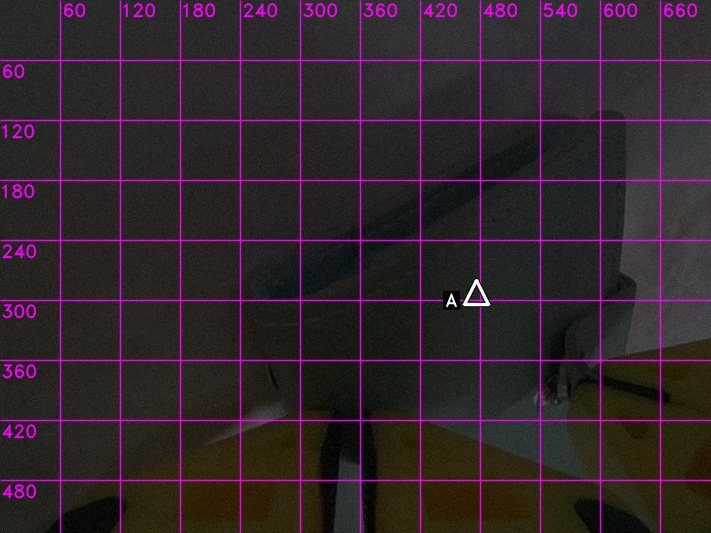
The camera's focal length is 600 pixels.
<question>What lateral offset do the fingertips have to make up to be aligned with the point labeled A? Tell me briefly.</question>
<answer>Looks like 2 cm to the right.</answer>
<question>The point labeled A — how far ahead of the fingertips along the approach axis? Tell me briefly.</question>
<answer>Approximately 1 cm.</answer>
